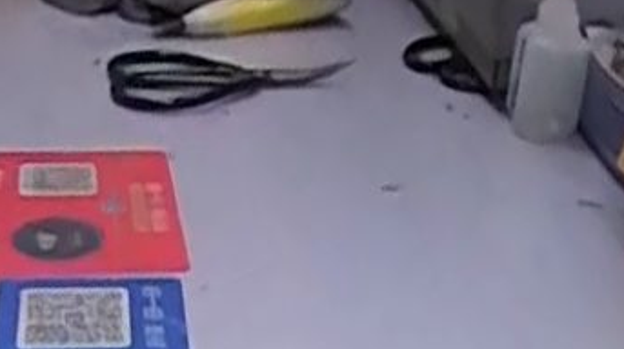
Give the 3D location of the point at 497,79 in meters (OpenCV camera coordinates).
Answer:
(0.132, -0.068, 0.856)

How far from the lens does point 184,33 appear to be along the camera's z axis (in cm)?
91.4

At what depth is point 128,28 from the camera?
924mm

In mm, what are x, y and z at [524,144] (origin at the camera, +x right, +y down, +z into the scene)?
(152, -21, 858)

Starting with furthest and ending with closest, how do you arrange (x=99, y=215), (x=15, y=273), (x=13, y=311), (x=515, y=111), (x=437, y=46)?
(x=437, y=46)
(x=515, y=111)
(x=99, y=215)
(x=15, y=273)
(x=13, y=311)

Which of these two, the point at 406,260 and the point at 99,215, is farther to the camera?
the point at 406,260

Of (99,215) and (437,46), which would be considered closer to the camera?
(99,215)

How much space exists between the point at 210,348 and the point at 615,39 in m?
0.363

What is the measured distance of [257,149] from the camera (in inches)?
34.27

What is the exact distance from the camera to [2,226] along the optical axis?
27.90 inches

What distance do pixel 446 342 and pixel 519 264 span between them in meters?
0.078

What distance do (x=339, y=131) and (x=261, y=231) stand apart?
0.312ft

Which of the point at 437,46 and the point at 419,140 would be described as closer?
the point at 419,140

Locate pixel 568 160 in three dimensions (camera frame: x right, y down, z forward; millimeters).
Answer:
(182, -10, 851)

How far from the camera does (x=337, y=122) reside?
87.5cm

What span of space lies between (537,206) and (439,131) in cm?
8.8

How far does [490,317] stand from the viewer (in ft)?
2.886

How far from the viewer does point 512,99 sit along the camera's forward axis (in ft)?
2.775

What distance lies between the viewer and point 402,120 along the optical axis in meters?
0.879

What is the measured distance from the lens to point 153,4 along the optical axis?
88.9 cm

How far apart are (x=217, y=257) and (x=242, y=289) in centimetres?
3.8

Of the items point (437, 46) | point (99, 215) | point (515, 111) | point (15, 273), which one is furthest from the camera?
point (437, 46)

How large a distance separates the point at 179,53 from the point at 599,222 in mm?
336
